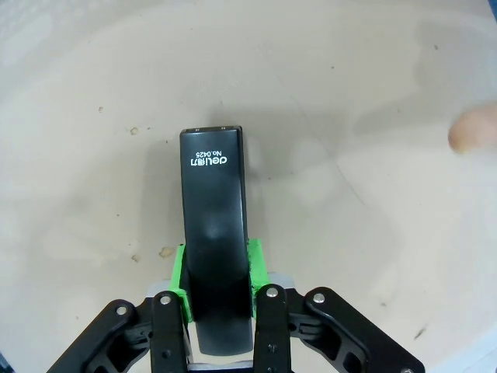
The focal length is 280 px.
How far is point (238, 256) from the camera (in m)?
0.129
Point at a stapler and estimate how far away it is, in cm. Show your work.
Position in the image: (216, 203)
Opposite edges: (185, 243), (248, 239)
Span in the image = sqrt((248 - 185)^2 + (243 - 239)^2) = 63 px
Real span: about 2.9 cm
Distance from the camera = focal length * real span / span in the image = 280 * 2.9 / 63 = 12.9 cm
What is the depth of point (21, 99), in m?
0.144
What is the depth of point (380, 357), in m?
0.074
